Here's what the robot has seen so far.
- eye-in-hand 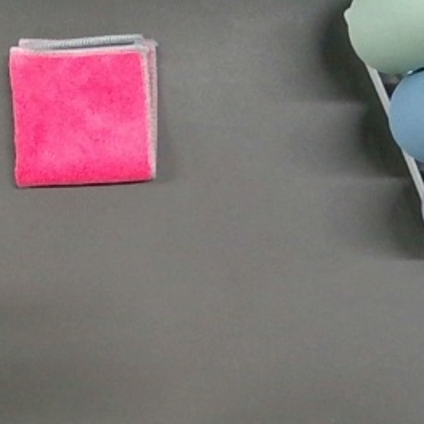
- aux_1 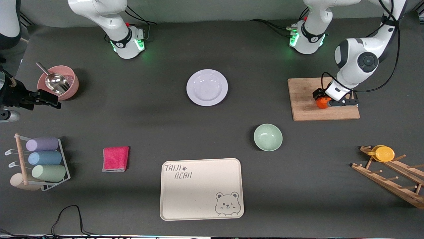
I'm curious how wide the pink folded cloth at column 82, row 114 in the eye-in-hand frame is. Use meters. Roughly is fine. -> 0.12
